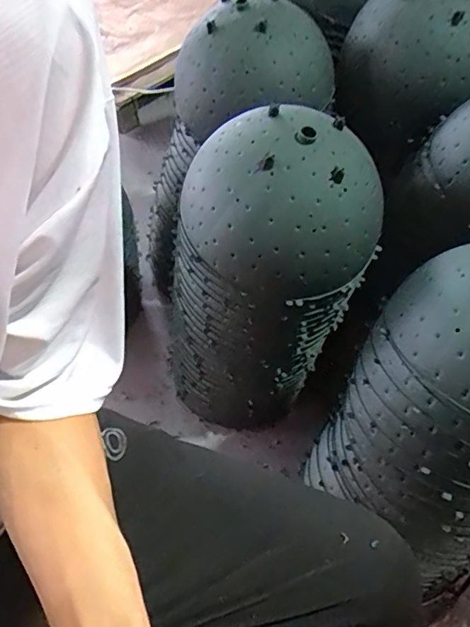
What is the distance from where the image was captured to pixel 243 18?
87.7 centimetres

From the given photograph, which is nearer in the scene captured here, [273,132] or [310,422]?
[273,132]

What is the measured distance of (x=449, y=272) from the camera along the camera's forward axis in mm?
621

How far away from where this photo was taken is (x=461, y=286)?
0.587 meters

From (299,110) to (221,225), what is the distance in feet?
0.685

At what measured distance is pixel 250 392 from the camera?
0.964 meters

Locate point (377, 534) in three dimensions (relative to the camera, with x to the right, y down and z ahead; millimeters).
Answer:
(131, 203, 459)

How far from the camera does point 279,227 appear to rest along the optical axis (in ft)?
2.132

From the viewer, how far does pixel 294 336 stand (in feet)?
2.658

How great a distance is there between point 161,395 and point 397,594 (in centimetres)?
84.2

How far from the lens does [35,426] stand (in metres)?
0.356

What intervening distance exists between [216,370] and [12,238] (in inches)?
27.31

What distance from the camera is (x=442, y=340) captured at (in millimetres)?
571

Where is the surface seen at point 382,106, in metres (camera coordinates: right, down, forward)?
(0.290, -0.407, 0.983)

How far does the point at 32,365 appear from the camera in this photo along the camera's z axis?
1.201ft

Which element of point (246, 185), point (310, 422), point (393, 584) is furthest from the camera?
point (310, 422)

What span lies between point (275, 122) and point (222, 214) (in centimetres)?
14.8

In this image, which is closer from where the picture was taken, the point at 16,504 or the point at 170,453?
the point at 16,504

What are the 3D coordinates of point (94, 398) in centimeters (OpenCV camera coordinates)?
(-11.4, 6.9, 40.6)

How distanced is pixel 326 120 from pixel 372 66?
365 millimetres

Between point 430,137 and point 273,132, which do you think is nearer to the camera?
point 273,132

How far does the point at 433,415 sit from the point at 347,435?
0.594 ft

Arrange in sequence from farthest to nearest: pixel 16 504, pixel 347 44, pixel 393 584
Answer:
pixel 347 44, pixel 393 584, pixel 16 504
